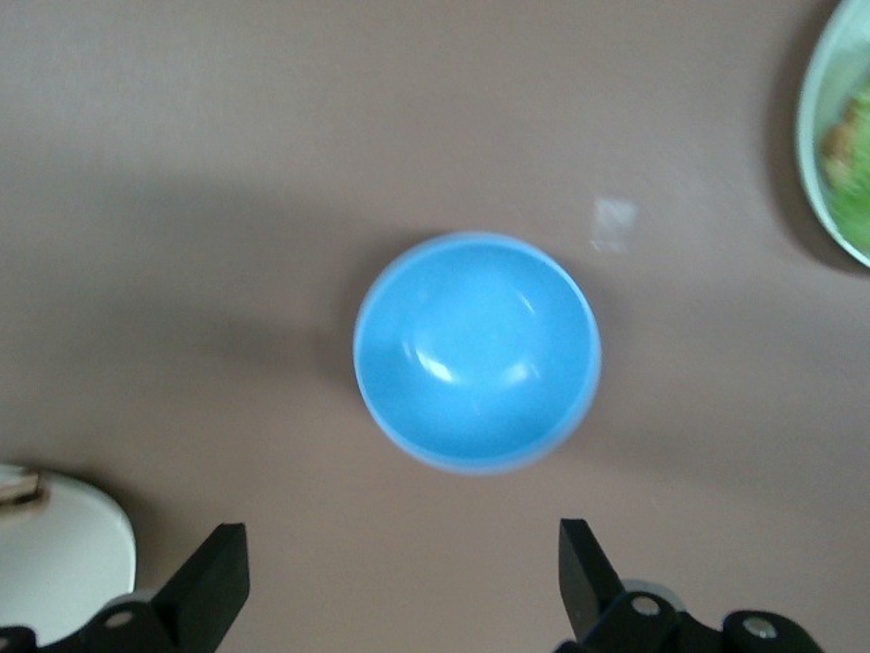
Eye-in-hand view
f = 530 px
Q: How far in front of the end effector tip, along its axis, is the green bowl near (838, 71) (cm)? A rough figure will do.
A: About 14 cm, forward only.
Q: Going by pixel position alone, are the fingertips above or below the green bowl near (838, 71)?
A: In the photo, the fingertips are below the green bowl near (838, 71).
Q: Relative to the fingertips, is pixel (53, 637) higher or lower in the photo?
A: Pixel (53, 637) is lower in the photo.
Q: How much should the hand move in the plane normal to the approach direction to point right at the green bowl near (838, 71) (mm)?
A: Go 228 mm right and 194 mm up.
